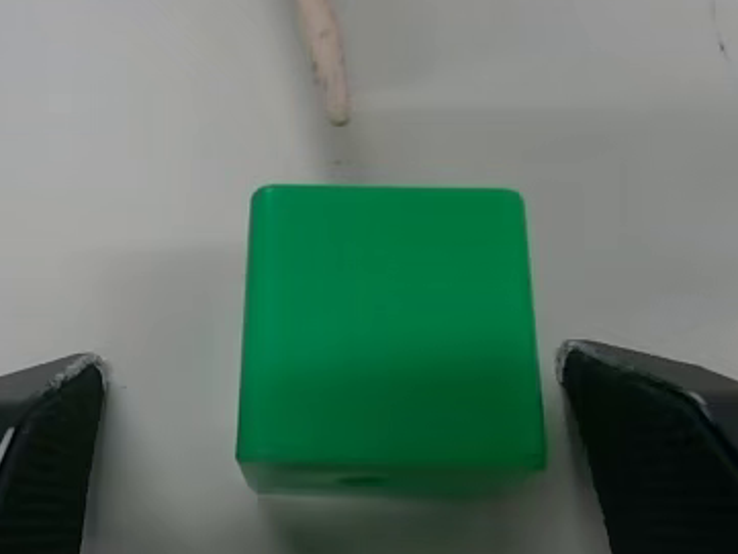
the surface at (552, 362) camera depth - 10.5 centimetres
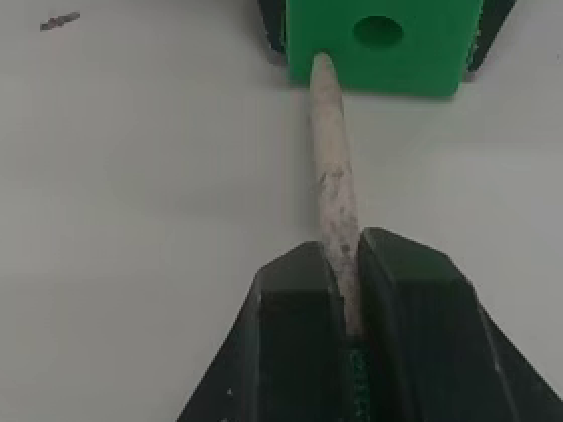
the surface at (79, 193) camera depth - 12.2 centimetres
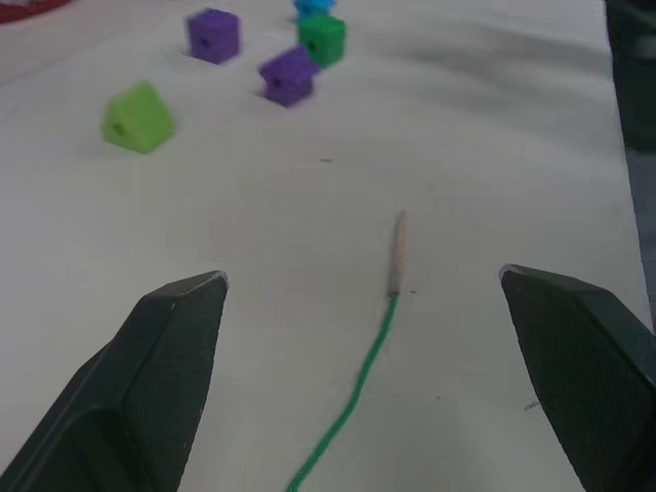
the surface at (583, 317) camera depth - 6.9 centimetres
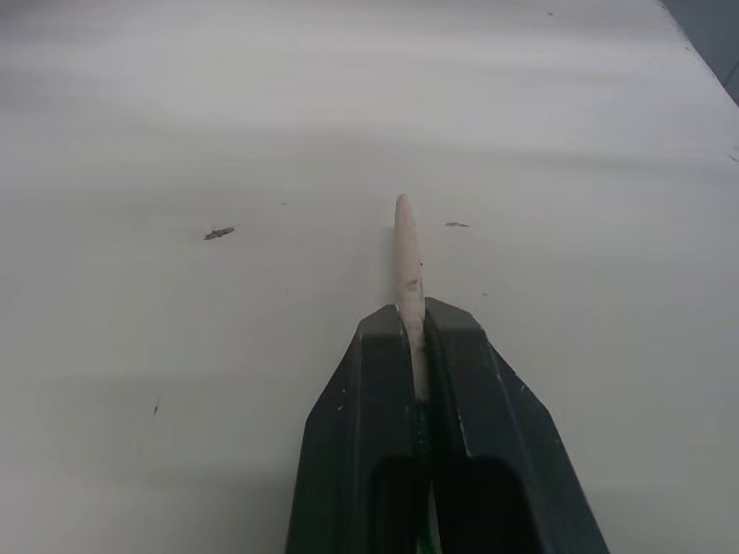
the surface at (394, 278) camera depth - 10.8 centimetres
